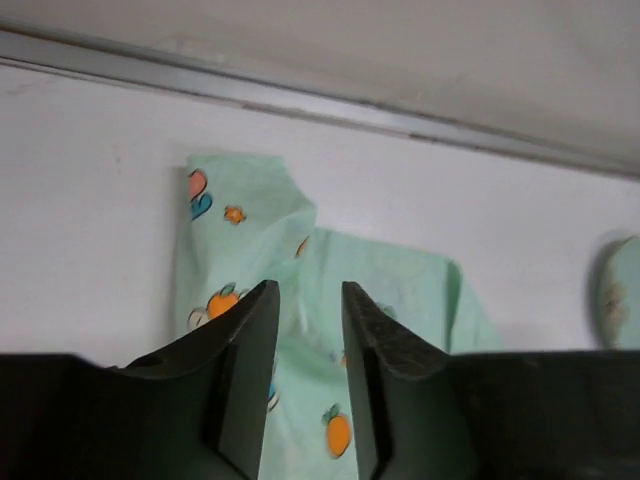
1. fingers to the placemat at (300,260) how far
~8.1in
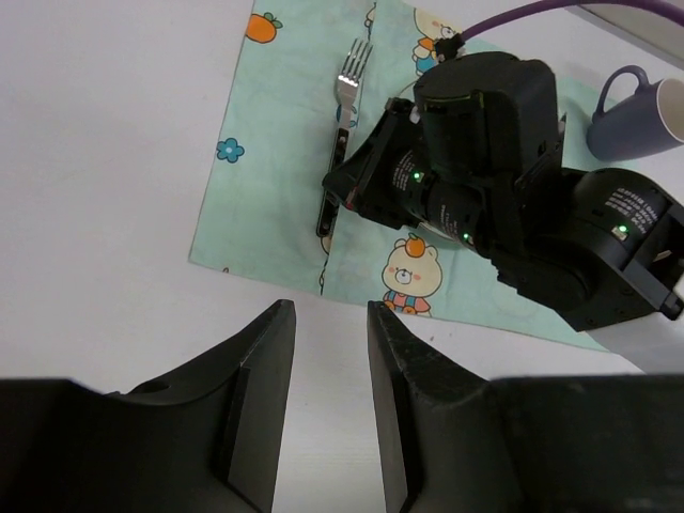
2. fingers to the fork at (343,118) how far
~13.5in
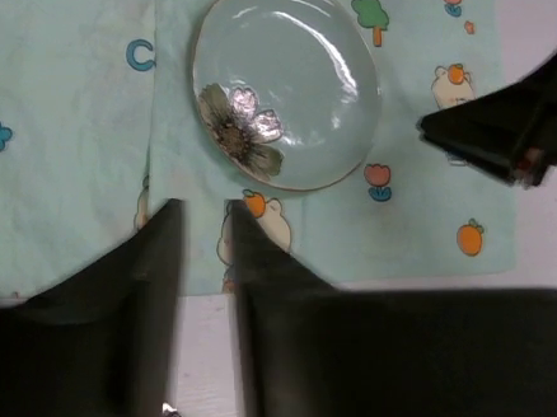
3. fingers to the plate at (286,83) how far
~13.2in
